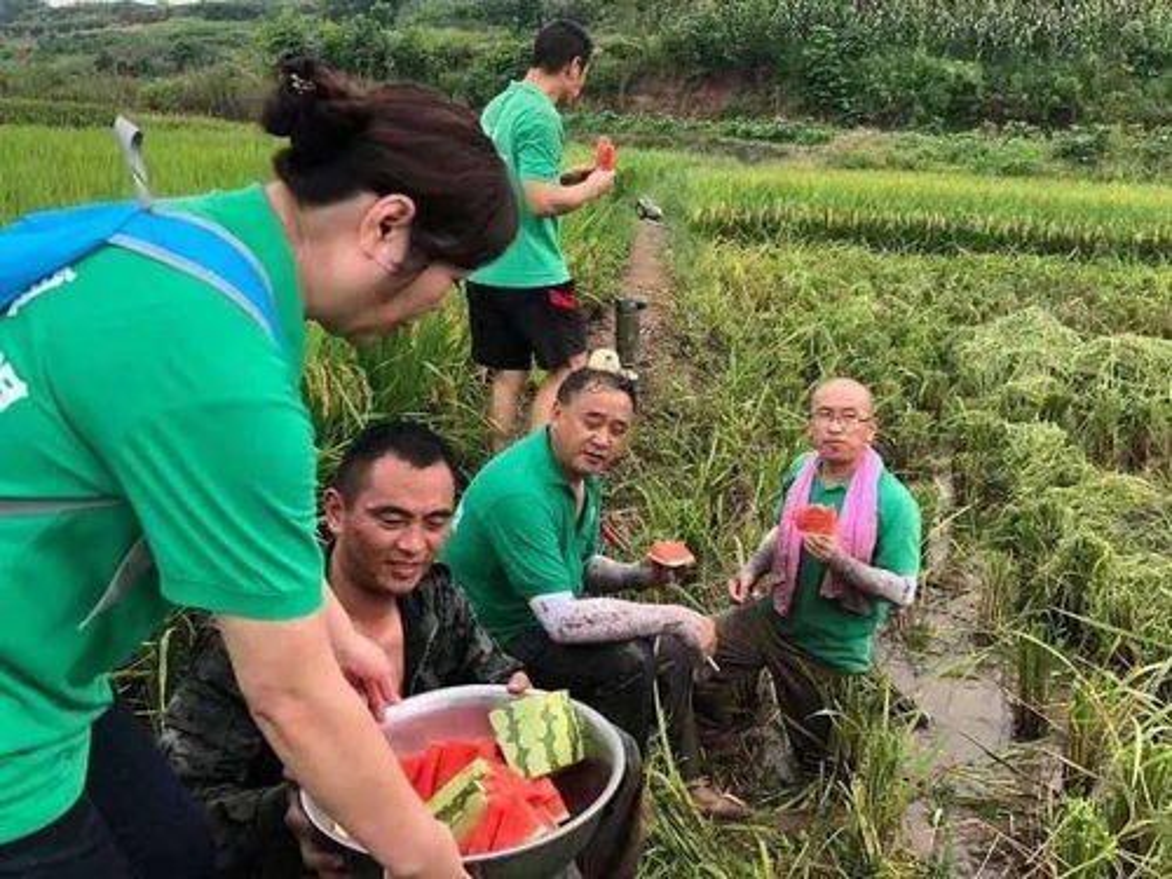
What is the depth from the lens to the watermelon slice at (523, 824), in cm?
175.0
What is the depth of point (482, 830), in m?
1.734
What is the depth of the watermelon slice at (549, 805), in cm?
189.5
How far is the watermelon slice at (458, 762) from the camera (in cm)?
194.8
